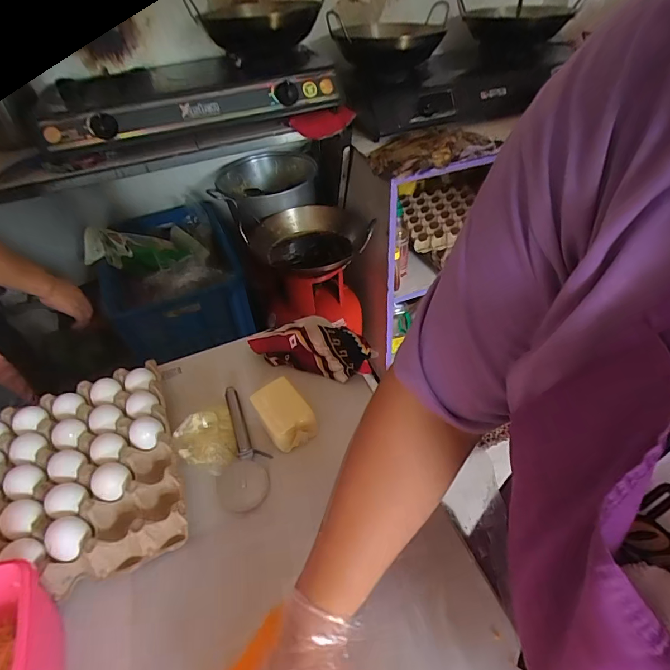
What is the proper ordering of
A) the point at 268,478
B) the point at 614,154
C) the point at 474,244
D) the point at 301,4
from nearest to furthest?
1. the point at 614,154
2. the point at 474,244
3. the point at 268,478
4. the point at 301,4

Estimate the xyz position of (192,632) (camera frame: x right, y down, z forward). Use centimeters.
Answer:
(-14.2, 29.7, 41.2)

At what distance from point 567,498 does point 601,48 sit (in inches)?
7.81

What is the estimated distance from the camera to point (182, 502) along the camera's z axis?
0.468 m

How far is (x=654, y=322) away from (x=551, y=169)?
0.081 m

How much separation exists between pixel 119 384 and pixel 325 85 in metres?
0.857

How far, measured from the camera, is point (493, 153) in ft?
3.479

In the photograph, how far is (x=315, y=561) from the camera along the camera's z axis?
338 mm

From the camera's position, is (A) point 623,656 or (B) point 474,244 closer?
(A) point 623,656

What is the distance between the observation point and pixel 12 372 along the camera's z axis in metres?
0.816

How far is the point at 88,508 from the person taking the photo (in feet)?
1.521

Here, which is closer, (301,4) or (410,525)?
(410,525)

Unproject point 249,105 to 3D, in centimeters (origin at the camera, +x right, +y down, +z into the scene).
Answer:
(-19.8, -53.1, 95.6)

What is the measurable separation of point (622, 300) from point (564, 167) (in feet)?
0.208

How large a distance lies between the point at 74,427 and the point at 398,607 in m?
0.450

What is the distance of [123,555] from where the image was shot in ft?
1.482

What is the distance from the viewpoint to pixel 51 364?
49.72 inches

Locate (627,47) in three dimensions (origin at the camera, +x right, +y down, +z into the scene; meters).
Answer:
(0.115, -0.113, 0.163)

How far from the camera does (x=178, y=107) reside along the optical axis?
90.0 centimetres

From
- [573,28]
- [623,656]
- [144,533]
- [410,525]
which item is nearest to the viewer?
[623,656]

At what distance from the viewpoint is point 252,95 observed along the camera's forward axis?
0.944 metres

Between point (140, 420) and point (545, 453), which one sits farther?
point (140, 420)

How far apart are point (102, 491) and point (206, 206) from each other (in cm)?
104.1
